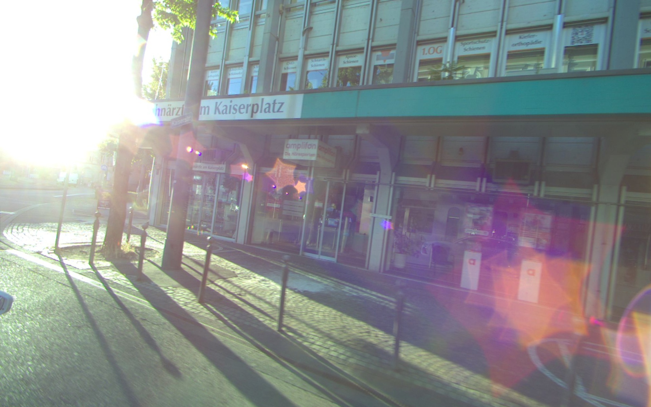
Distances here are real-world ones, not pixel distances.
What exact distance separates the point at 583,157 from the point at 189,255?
9.40 m

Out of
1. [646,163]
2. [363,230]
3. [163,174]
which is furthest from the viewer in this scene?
[163,174]

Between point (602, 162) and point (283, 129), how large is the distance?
761 centimetres

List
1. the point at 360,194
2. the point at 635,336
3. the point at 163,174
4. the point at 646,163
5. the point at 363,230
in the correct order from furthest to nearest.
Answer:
1. the point at 360,194
2. the point at 163,174
3. the point at 363,230
4. the point at 646,163
5. the point at 635,336

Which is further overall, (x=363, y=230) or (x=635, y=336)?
(x=363, y=230)

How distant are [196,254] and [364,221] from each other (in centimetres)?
462

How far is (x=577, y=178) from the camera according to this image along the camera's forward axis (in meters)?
7.31

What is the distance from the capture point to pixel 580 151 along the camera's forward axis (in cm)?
743

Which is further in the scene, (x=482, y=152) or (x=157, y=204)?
(x=157, y=204)

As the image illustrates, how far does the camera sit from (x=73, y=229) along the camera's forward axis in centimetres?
1024

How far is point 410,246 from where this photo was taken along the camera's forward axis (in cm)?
972

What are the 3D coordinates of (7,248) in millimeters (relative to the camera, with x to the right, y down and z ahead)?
(-6597, 720, 6922)

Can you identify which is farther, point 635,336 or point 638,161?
point 638,161

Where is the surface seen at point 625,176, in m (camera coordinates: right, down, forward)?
(5.73, -0.68, 6.42)

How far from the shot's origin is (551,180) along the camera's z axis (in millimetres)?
7437

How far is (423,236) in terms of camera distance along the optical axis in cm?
1117

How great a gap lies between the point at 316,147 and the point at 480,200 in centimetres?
781

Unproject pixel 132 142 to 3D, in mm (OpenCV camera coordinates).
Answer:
(-4261, -1474, 7341)

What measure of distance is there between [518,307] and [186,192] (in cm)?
712

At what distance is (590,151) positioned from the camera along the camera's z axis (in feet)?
24.1

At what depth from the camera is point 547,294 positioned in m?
9.01

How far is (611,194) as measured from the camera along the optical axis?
21.9 feet

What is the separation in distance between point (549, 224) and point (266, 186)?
27.2 feet
